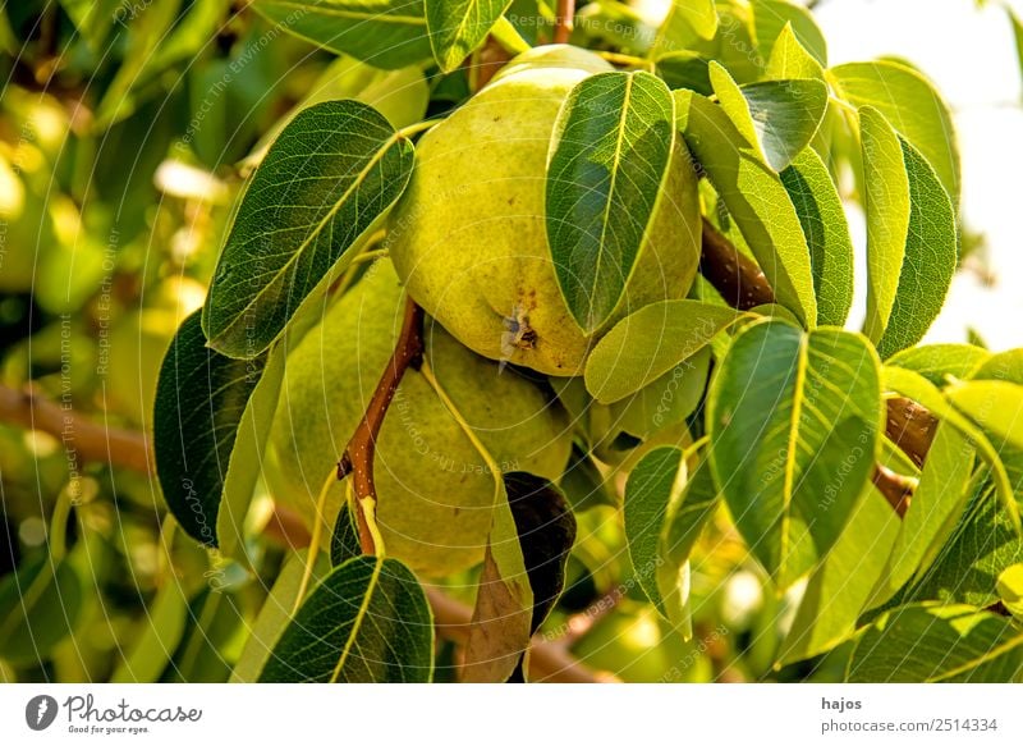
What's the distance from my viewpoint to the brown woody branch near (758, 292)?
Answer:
about 50.4 centimeters
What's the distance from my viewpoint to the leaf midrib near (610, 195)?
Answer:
about 40.8 centimeters
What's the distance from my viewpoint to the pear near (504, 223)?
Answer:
about 43.2 centimeters
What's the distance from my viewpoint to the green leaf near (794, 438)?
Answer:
about 37.3 centimeters
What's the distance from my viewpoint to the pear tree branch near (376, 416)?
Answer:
about 47.1 centimeters
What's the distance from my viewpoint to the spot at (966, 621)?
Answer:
about 43.7 centimeters
